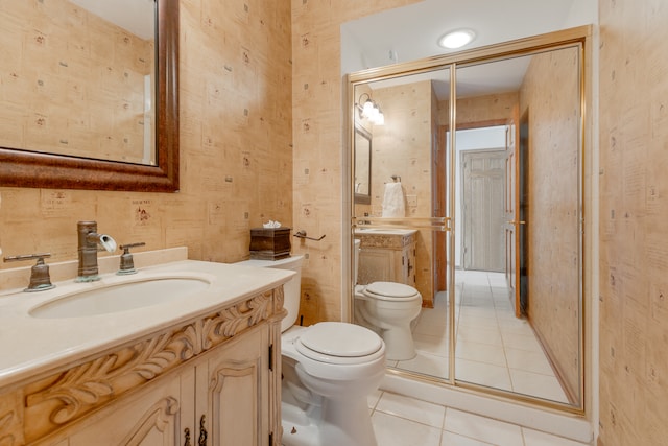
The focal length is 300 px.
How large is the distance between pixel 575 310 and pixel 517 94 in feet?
4.10

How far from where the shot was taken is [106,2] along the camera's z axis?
1056 millimetres

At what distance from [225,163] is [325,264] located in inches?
34.8

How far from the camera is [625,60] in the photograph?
1115 mm

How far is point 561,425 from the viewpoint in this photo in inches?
57.4

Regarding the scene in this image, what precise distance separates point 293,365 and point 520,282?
1.46 meters

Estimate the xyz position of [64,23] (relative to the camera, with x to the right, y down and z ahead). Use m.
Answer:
(-0.84, -0.62, 0.94)

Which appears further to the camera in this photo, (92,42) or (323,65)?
(323,65)

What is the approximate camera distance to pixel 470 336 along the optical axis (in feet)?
6.04

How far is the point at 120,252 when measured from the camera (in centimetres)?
108

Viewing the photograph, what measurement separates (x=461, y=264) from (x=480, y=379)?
65cm

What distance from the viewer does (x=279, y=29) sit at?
1925 mm

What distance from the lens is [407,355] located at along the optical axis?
192cm

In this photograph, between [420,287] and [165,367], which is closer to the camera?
[165,367]

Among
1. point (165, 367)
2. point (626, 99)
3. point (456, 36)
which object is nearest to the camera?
point (165, 367)

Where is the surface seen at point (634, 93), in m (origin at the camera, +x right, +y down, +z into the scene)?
(1.05, -0.45, 1.06)

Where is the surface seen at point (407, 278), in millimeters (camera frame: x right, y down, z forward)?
(476, 358, 1949)

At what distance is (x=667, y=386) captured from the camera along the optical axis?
2.81 feet

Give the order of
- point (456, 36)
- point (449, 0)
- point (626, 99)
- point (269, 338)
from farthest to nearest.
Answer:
point (456, 36) > point (449, 0) > point (626, 99) > point (269, 338)

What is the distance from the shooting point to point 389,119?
77.4 inches

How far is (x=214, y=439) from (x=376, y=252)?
1.42 meters

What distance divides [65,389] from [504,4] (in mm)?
2378

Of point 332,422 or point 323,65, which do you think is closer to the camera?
point 332,422
